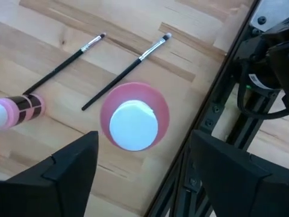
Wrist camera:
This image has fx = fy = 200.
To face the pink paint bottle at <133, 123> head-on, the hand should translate 1 centimetre to the left and 1 centimetre up.
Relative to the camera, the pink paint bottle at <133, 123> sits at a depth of 11 centimetres.
